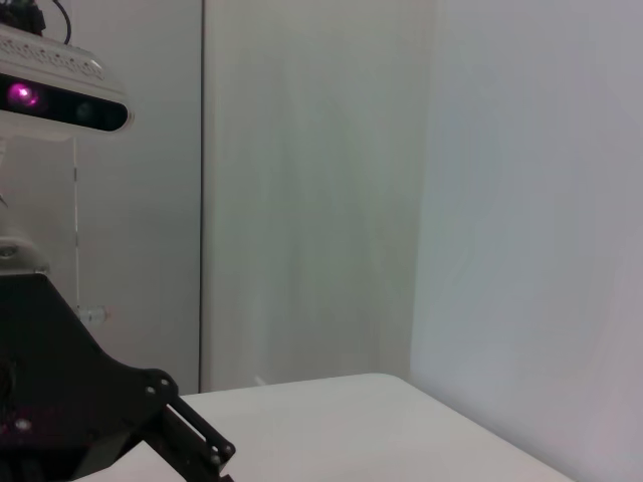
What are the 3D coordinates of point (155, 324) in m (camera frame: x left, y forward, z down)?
(0.488, 1.722, 0.231)

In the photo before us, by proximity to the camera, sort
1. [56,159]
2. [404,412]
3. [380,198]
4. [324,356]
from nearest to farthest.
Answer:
1. [404,412]
2. [380,198]
3. [324,356]
4. [56,159]

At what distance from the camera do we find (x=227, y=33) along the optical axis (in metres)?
1.487

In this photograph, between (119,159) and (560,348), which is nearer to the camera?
(560,348)

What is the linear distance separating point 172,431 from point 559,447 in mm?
396

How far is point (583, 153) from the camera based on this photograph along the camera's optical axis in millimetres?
491

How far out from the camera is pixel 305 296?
1237mm

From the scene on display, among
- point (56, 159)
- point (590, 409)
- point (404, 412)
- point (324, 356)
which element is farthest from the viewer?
point (56, 159)

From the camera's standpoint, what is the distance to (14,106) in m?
0.242

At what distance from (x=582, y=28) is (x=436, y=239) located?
0.820ft

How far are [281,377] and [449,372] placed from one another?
2.525 feet

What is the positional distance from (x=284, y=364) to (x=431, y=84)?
0.841 meters

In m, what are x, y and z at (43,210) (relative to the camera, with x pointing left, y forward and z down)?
(0.735, 1.586, -0.085)

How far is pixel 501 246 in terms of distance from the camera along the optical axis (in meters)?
0.572

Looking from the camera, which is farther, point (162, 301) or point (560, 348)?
point (162, 301)

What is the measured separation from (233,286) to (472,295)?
40.13 inches

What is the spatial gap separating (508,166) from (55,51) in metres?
0.412

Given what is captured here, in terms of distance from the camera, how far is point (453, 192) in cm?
62.5

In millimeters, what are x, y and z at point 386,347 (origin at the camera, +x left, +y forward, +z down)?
(-95, 1001, 173)

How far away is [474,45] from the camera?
1.940ft

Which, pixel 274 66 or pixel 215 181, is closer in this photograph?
pixel 274 66

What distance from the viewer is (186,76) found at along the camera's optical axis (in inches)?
63.21

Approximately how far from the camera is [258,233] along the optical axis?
1.408m
